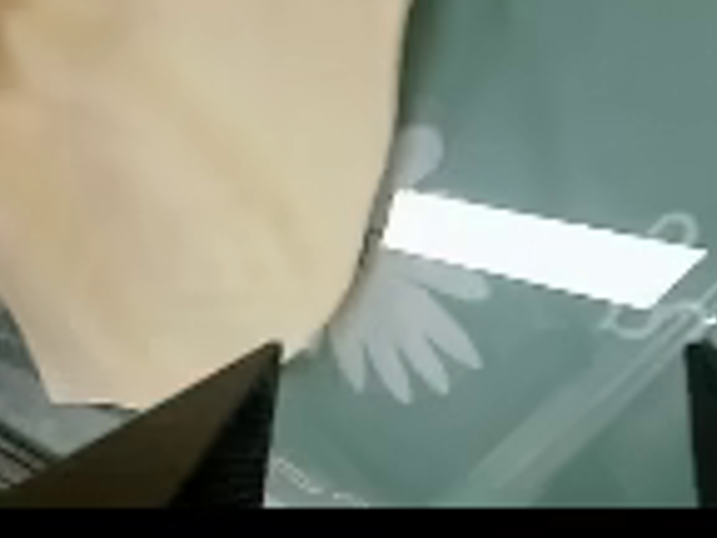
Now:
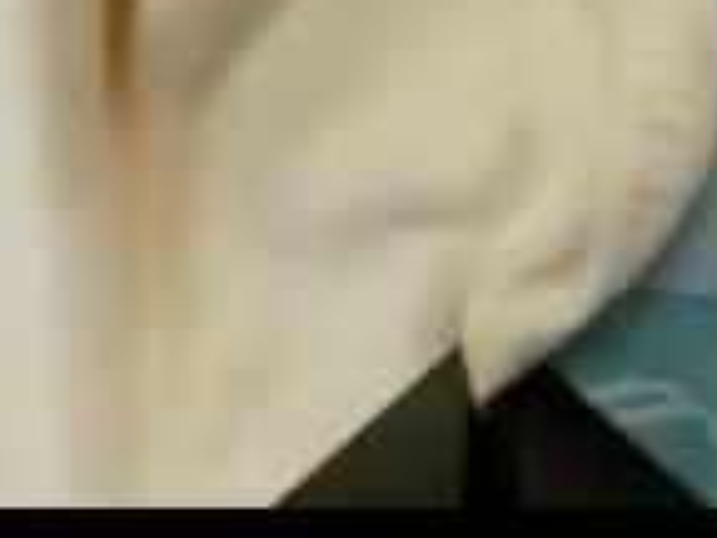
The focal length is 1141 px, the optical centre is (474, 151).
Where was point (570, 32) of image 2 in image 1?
out of view
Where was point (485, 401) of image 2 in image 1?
moved
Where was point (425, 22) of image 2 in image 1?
out of view
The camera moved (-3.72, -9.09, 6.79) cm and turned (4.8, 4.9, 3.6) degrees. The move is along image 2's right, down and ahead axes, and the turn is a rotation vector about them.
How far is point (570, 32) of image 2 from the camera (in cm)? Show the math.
Same point in image 1: out of view, so can't triangulate
Estimated depth ~ 14.7 cm
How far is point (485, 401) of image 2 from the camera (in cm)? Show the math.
Same point in image 1: it moved, so can't triangulate
Estimated depth ~ 16.2 cm
